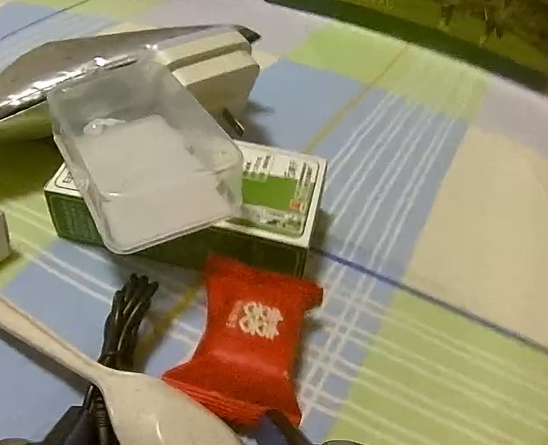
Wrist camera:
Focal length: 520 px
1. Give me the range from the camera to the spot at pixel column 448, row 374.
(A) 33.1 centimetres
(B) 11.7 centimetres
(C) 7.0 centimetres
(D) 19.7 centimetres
D
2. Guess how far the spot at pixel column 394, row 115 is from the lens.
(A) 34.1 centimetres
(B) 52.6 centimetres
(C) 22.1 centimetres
A
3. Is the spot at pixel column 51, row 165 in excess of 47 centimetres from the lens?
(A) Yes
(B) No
B
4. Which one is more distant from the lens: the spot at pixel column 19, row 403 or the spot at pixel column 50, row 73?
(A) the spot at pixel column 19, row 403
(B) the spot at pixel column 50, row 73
B
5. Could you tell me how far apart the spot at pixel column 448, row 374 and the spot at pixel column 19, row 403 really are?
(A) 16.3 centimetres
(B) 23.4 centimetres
A
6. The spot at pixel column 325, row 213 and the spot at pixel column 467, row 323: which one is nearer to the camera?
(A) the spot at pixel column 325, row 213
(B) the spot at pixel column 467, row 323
B
